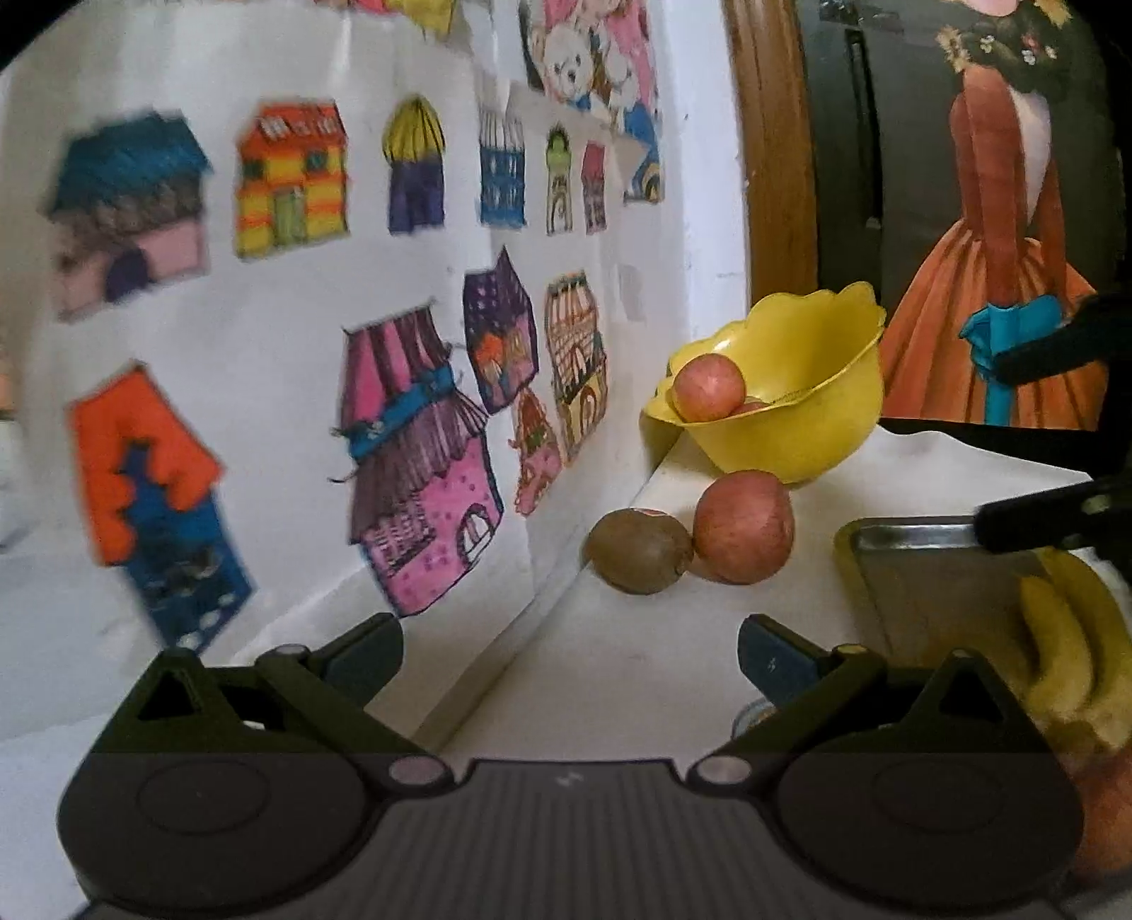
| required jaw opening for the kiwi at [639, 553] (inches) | 2.3 |
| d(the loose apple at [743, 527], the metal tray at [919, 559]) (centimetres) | 15.3 |
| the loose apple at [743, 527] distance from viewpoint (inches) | 11.4 |
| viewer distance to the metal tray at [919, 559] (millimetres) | 312 |
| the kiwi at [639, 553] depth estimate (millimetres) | 305 |
